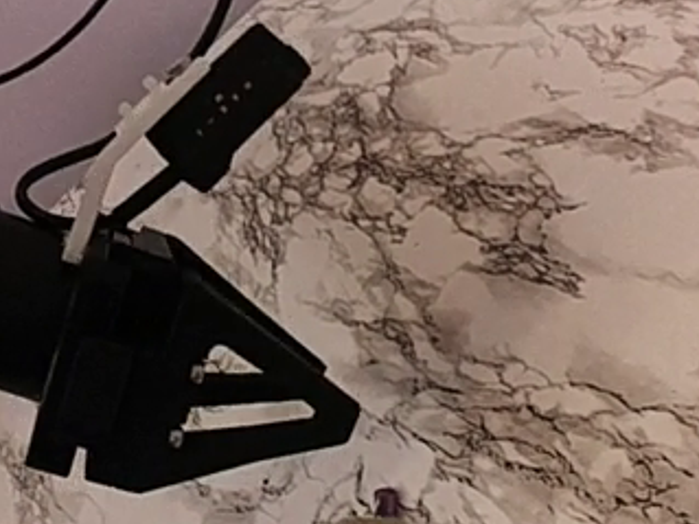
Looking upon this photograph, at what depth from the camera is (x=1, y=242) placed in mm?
210

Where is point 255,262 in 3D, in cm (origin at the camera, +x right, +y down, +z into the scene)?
(-6.3, 0.0, 50.2)

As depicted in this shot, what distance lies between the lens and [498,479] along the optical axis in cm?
31.6

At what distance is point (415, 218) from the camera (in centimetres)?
44.5

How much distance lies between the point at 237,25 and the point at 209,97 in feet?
1.947

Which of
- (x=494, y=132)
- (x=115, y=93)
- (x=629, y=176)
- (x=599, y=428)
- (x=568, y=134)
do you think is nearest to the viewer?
(x=599, y=428)

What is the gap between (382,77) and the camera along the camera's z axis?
55.6 cm

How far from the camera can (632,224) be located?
359mm

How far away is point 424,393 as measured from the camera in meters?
0.366

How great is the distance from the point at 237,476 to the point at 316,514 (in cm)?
6.0

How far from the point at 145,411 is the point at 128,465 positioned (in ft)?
0.061

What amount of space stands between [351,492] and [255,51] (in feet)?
0.717

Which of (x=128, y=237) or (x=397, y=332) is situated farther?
(x=397, y=332)

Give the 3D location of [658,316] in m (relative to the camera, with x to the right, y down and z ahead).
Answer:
(0.140, 0.024, 0.322)

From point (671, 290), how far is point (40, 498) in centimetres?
41.5

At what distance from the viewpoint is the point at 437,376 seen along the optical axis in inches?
14.51

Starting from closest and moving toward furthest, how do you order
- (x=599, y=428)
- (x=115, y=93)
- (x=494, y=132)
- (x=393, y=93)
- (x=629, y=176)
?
(x=599, y=428) → (x=629, y=176) → (x=494, y=132) → (x=393, y=93) → (x=115, y=93)

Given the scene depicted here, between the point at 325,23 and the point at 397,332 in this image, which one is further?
the point at 325,23

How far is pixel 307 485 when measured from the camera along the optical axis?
0.367 meters

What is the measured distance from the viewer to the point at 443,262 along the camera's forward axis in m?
0.412

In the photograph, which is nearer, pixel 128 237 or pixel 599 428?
pixel 128 237

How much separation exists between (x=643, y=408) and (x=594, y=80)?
22.0 centimetres

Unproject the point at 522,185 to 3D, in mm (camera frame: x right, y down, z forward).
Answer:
(97, -43, 415)
